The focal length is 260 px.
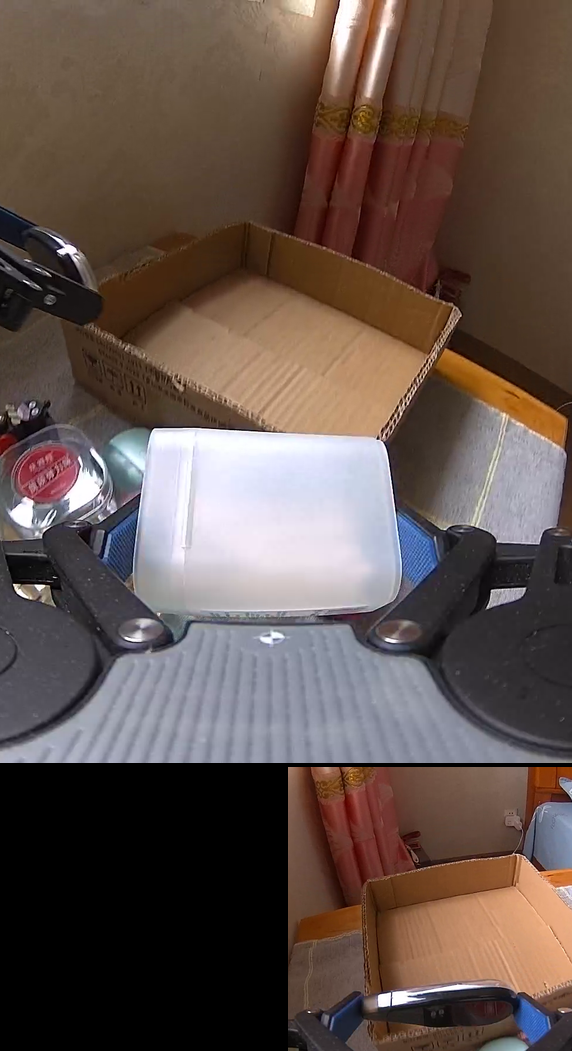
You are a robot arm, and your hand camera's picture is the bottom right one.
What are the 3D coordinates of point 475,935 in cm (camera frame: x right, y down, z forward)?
(6.3, 3.7, 36.3)

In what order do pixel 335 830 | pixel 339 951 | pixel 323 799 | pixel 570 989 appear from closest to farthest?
pixel 570 989 → pixel 339 951 → pixel 323 799 → pixel 335 830

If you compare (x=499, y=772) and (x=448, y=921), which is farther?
(x=499, y=772)

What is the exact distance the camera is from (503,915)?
1.282 feet

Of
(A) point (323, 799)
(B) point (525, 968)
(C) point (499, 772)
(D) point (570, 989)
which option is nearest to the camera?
(D) point (570, 989)

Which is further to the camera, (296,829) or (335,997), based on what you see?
(296,829)

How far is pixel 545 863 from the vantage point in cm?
118.5

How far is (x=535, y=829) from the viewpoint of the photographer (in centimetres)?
122.7

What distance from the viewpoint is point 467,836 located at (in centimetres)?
146.0

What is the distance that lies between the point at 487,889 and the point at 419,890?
119 mm

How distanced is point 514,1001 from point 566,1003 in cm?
15.8

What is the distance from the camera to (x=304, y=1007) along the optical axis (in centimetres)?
30.5

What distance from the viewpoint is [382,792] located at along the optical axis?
91.0 centimetres

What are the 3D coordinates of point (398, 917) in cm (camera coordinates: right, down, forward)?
(-4.8, 1.2, 40.5)

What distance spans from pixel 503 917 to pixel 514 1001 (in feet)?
0.892

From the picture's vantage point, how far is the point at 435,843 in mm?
1448

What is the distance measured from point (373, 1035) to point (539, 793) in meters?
1.316

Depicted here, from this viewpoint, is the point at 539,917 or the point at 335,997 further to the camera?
the point at 539,917

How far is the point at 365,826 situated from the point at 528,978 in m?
0.537

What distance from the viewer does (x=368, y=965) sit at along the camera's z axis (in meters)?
0.263

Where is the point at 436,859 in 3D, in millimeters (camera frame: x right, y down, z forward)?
(39, -288, 1515)

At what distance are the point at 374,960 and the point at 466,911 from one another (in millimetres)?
169

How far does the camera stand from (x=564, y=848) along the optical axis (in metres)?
1.011
